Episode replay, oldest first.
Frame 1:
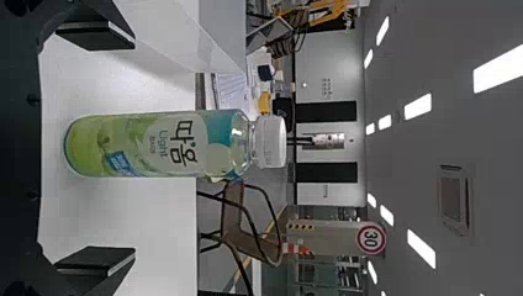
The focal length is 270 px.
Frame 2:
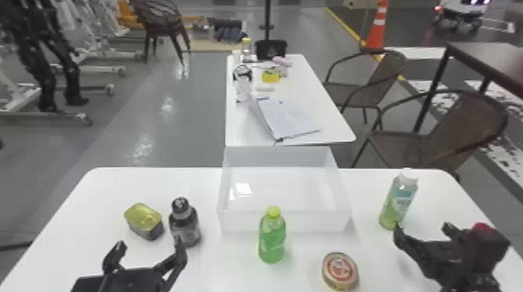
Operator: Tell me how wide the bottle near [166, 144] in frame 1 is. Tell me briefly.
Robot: Measured across, the bottle near [166, 144] in frame 1 comes to 5.0 cm.
